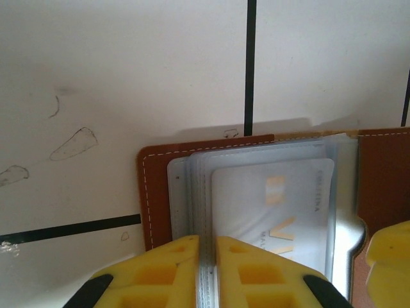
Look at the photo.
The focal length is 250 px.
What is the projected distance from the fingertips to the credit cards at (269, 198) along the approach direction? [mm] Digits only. 15
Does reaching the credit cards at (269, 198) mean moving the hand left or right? right
